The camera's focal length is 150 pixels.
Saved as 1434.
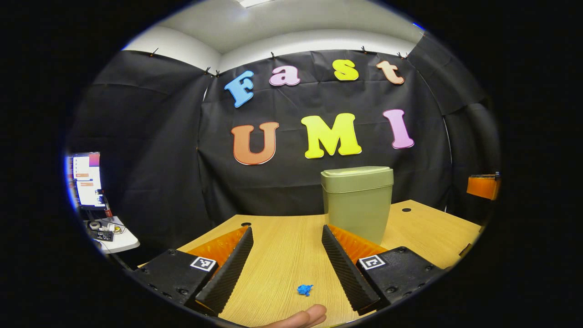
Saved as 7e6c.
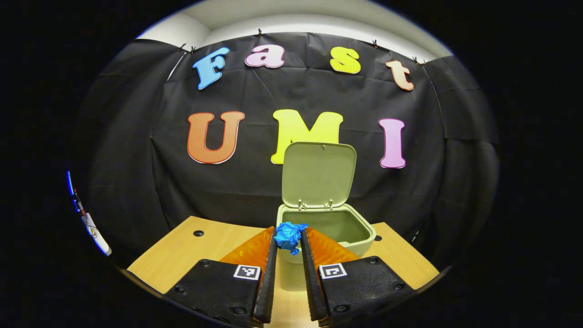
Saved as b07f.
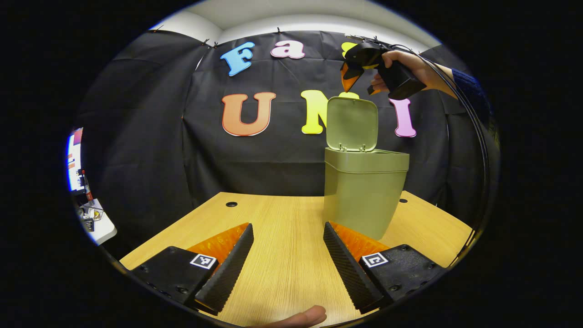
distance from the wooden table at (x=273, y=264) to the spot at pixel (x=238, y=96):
84.6 centimetres
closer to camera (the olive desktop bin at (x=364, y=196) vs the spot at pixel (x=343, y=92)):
The olive desktop bin at (x=364, y=196)
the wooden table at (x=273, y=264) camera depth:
26.2 centimetres
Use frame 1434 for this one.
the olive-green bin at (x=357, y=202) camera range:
32.2 centimetres
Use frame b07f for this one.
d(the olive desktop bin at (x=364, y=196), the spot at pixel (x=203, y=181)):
79.5 centimetres
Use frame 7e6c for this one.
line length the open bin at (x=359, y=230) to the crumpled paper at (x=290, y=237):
23.3 centimetres
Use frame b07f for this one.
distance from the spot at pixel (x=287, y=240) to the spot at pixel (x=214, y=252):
32.3 centimetres
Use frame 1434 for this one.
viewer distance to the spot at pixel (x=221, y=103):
85.0 centimetres
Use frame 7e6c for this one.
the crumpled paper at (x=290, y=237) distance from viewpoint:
11.9 centimetres
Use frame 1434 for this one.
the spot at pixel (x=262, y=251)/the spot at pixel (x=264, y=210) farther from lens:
The spot at pixel (x=264, y=210)
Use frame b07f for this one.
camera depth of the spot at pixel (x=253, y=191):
76.2 centimetres
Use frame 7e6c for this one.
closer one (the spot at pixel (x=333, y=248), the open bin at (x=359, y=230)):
The spot at pixel (x=333, y=248)
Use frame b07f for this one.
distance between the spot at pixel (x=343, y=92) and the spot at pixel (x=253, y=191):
80.3 centimetres
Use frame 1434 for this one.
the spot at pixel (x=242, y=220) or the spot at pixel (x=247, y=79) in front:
The spot at pixel (x=242, y=220)
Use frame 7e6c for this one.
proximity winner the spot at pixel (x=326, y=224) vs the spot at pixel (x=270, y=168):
The spot at pixel (x=326, y=224)
